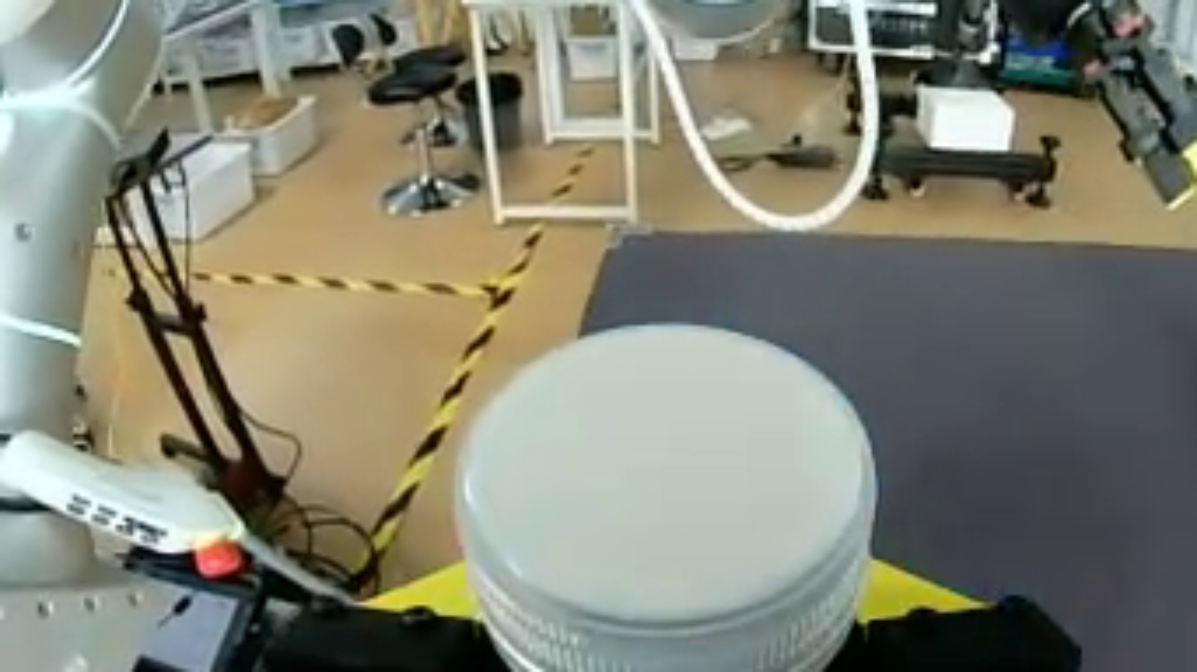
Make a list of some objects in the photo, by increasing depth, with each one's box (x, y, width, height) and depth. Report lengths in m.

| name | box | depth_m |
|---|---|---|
| black tripod | [105, 130, 179, 395] | 1.208 |
| white box | [126, 136, 130, 106] | 2.215 |
| white box | [917, 88, 98, 62] | 2.332 |
| black stool | [368, 63, 108, 154] | 2.439 |
| white box | [228, 98, 90, 80] | 2.638 |
| white box | [564, 35, 56, 45] | 3.233 |

